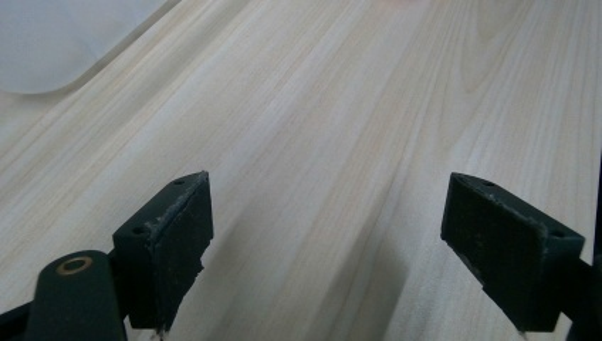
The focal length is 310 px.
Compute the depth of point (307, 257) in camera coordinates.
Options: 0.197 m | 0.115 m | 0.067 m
0.115 m
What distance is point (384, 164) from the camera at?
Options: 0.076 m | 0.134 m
0.134 m
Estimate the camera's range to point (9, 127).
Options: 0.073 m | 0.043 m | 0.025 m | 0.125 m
0.125 m
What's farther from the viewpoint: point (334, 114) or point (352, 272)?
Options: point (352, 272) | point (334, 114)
point (334, 114)
